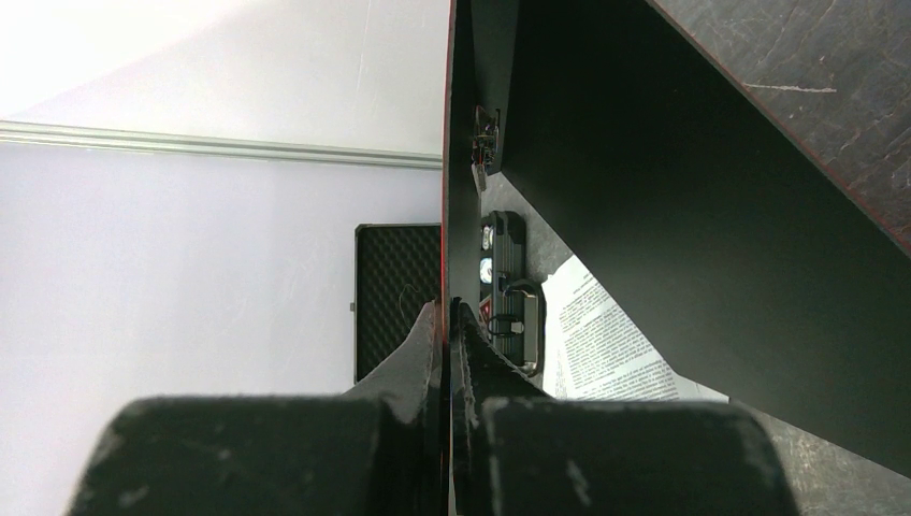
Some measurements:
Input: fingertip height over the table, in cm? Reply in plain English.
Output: The tips are 25.5 centimetres up.
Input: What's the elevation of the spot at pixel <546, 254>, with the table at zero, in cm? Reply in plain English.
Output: It's 0.0 centimetres up.
